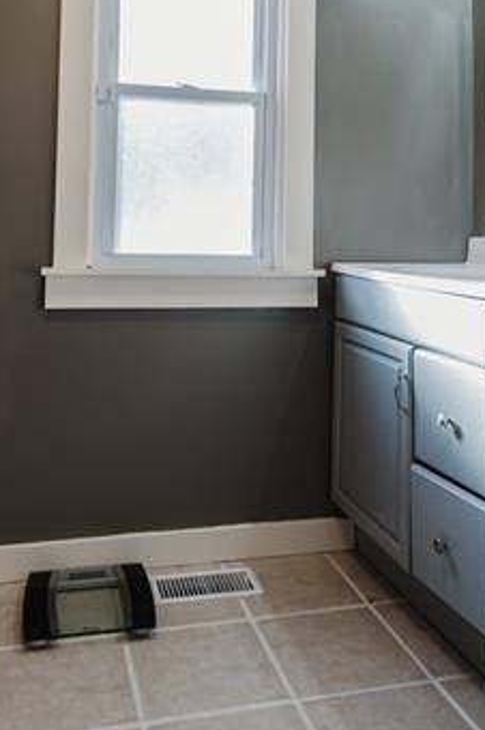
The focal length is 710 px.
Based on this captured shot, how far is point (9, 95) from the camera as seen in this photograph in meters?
1.99

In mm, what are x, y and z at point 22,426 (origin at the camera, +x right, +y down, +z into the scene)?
(-657, 160, 2202)

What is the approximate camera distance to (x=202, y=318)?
229 centimetres

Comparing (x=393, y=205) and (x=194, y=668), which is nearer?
(x=194, y=668)

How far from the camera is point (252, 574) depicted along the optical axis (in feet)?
7.78

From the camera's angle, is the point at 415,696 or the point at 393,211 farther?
the point at 393,211

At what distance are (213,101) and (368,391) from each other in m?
1.03

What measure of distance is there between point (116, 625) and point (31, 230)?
1.10 meters

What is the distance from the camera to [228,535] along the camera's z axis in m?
2.43

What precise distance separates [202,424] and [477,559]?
942mm

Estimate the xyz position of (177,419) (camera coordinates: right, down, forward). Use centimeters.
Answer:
(-21, 15, 233)

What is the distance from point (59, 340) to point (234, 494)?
2.46ft

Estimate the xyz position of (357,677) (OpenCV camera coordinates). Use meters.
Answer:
(0.27, 0.70, 1.92)

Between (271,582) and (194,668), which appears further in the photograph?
(271,582)

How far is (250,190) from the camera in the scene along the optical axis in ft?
7.59

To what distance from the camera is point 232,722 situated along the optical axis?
1746 mm

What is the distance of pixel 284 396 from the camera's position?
2.41 m

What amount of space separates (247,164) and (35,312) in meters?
0.83

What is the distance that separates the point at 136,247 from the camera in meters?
2.24

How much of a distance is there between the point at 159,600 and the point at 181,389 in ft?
1.90

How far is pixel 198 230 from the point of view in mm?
2292
